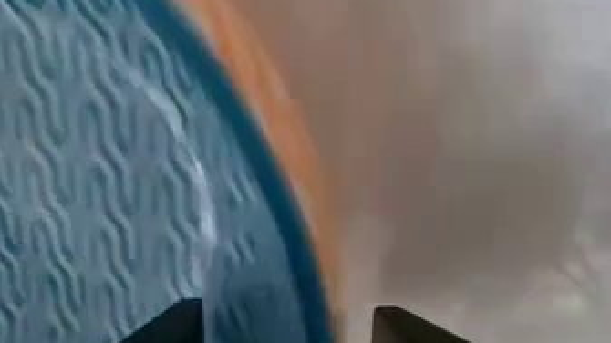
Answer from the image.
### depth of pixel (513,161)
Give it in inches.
approximately 4.8 inches

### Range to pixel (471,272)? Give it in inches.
approximately 5.2 inches

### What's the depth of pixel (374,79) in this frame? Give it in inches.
approximately 4.8 inches

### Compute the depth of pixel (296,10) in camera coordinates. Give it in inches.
approximately 4.7 inches

